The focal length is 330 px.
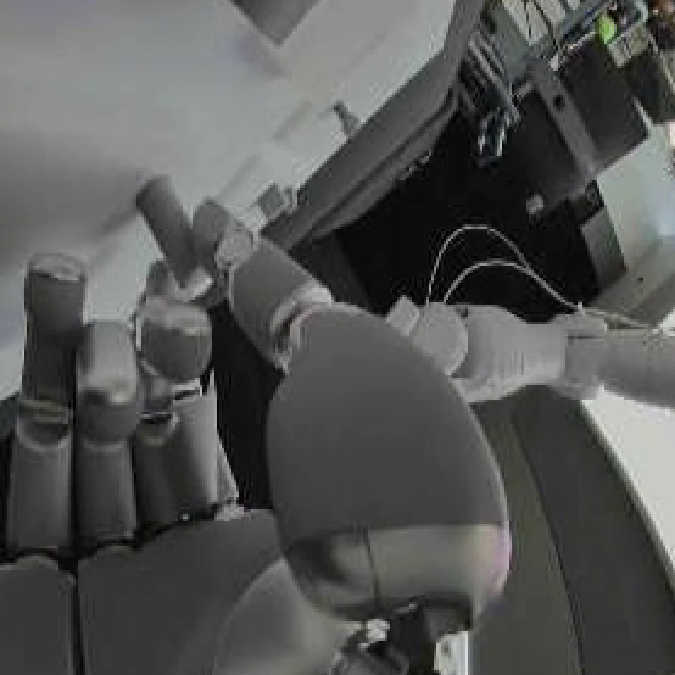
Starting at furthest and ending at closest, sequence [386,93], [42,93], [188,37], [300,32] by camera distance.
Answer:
[386,93] > [300,32] > [188,37] > [42,93]

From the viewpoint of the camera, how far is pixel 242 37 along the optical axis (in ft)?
0.323

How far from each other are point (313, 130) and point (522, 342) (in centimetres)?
40.0

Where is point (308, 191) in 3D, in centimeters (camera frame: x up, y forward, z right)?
(15.6, 42.0, -3.4)

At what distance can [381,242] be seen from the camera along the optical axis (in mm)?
3466

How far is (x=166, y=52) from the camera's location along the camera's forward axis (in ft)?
0.253

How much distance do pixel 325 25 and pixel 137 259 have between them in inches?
6.06

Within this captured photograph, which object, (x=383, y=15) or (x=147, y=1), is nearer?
(x=147, y=1)

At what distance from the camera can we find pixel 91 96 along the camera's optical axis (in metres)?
0.066

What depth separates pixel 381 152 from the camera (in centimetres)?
59.1

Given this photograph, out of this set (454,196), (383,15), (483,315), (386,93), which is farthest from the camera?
(454,196)

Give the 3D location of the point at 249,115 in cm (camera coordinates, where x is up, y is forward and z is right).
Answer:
(9.3, 15.0, -4.1)

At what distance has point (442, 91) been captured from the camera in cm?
50.0

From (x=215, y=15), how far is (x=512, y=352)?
48.3cm

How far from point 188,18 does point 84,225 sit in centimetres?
8.2

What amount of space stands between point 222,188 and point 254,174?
0.031 metres

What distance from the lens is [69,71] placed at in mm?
54

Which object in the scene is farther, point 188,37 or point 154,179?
point 154,179

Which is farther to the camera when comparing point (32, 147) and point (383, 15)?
point (383, 15)

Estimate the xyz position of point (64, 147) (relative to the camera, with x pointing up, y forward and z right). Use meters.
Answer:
(0.049, 0.069, -0.081)

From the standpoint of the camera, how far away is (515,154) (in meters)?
1.104

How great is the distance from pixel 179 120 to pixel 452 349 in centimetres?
36.7

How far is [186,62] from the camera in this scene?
0.087 metres
